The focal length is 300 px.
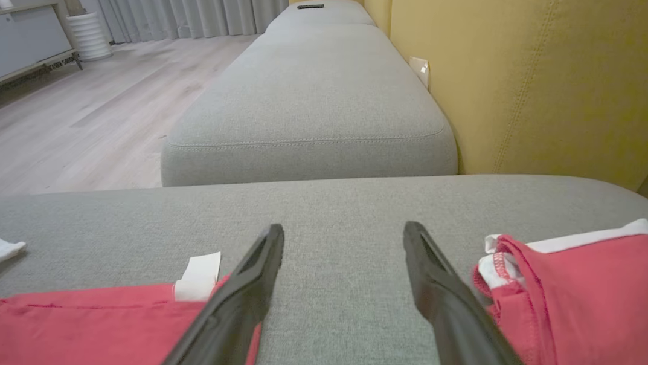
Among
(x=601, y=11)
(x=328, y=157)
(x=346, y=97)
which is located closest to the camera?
(x=601, y=11)

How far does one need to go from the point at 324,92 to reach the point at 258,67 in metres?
0.264

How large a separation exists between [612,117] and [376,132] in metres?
0.344

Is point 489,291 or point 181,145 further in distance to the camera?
point 181,145

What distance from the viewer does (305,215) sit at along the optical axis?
0.290 m

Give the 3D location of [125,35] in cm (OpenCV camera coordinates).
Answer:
(-219.1, -162.5, 346.4)

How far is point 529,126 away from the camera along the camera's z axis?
0.430m

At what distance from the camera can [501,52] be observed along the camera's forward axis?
43.4cm

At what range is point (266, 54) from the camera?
35.29 inches

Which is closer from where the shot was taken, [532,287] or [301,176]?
[532,287]

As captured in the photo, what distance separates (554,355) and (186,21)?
4048 mm

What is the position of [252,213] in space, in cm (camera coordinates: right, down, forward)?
(-7.1, 3.1, 29.8)

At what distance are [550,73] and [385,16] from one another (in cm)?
120.2

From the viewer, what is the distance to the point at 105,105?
5.812 ft

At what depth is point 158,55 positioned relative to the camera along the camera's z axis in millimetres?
2803

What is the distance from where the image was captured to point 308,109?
0.569 meters

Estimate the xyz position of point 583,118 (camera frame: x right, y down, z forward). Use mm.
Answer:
(371, -92, 407)

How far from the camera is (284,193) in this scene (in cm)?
33.6

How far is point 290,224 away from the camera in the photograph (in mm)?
277

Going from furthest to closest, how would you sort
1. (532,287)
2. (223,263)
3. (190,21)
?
1. (190,21)
2. (223,263)
3. (532,287)

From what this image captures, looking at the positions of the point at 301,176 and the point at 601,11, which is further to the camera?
the point at 301,176

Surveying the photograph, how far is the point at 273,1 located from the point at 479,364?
378.1cm

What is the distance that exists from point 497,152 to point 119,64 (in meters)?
3.046
